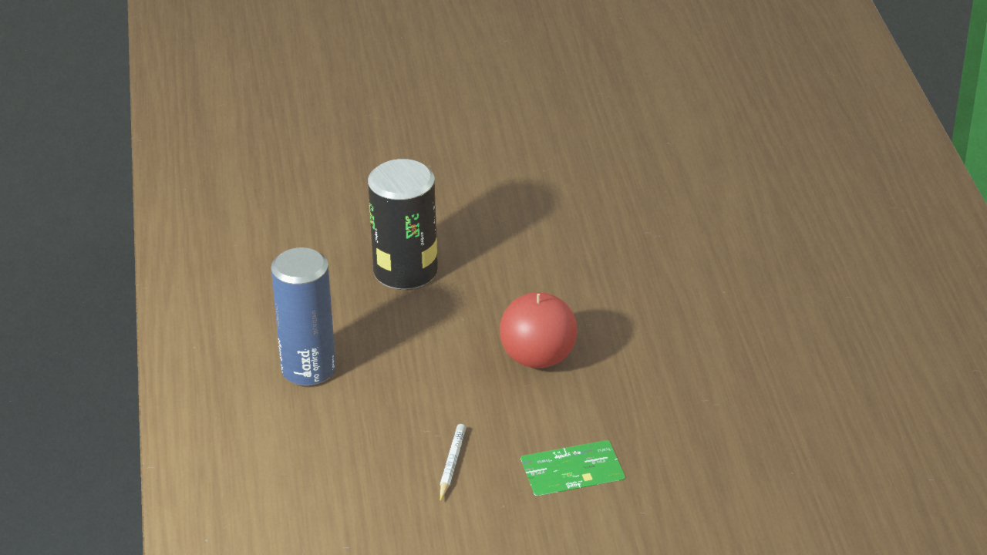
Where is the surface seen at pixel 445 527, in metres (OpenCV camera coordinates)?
(-0.043, 0.223, 1.880)

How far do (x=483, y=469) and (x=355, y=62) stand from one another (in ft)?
2.324

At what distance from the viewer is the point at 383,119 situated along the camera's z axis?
2.385 meters

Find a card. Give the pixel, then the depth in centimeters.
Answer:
[572, 468], 193.6 centimeters

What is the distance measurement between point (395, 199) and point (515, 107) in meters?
0.373

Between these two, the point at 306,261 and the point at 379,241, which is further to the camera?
the point at 379,241

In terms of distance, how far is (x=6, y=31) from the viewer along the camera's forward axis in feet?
13.763

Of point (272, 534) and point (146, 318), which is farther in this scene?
point (146, 318)

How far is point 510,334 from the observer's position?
79.27 inches

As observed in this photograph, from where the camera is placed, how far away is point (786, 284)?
2144mm

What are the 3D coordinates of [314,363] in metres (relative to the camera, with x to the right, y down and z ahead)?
(-0.170, 0.082, 2.010)

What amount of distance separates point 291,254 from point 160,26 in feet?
2.208

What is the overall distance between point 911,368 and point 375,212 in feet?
1.792

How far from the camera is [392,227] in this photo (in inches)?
82.34

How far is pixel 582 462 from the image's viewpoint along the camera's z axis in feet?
6.370

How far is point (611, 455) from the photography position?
194.9 centimetres

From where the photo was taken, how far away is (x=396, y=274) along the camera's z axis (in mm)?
2128

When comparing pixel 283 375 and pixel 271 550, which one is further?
pixel 283 375
